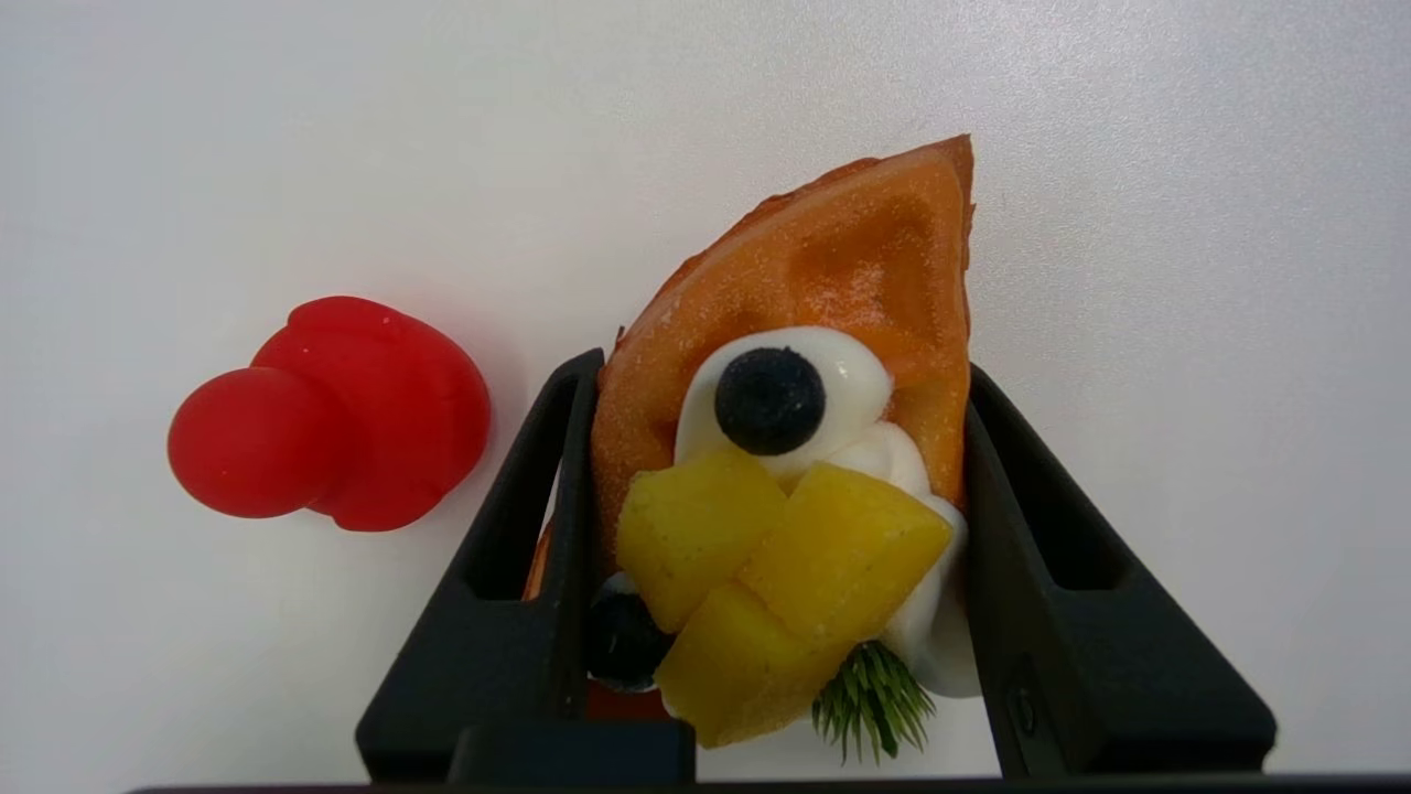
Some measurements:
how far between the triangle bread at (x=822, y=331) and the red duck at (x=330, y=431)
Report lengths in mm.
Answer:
Roughly 87 mm in a straight line.
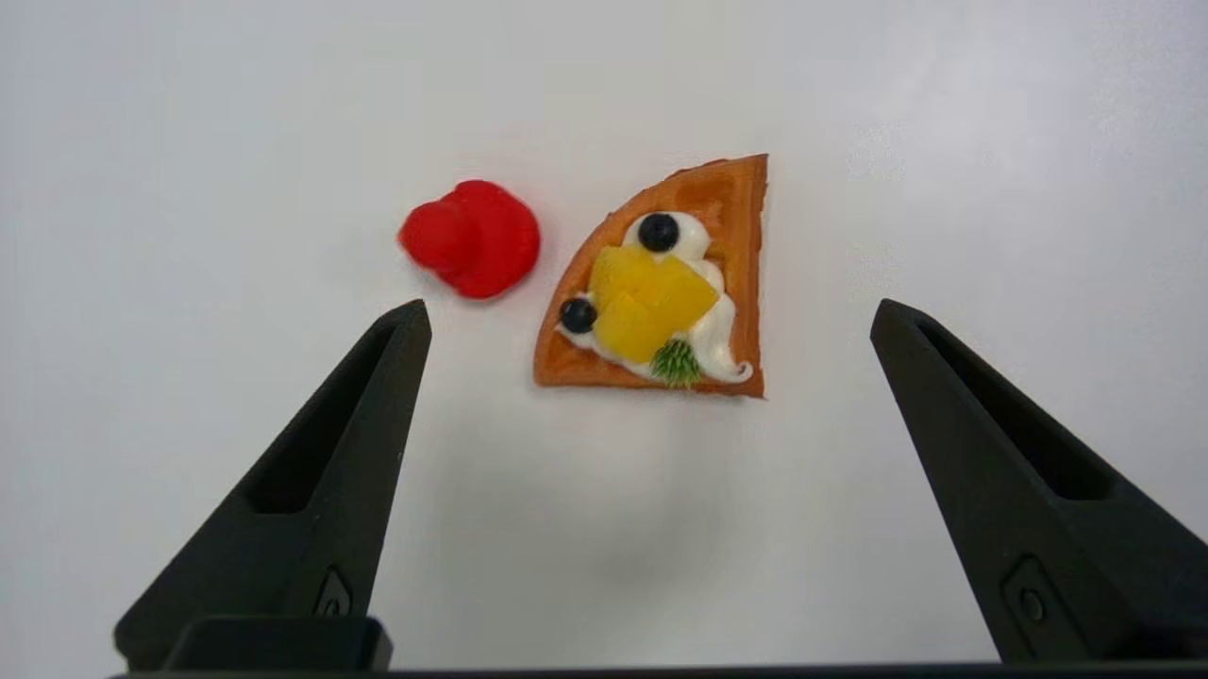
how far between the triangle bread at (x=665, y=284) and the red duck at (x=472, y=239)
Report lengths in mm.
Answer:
Roughly 81 mm in a straight line.
